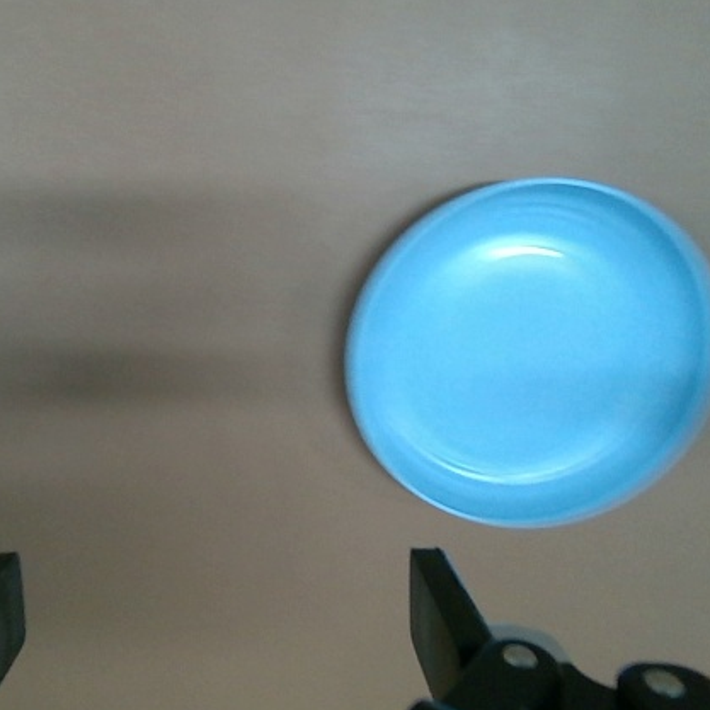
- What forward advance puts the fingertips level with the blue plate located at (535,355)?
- 21.1 cm
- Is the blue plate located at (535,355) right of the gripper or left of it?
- right
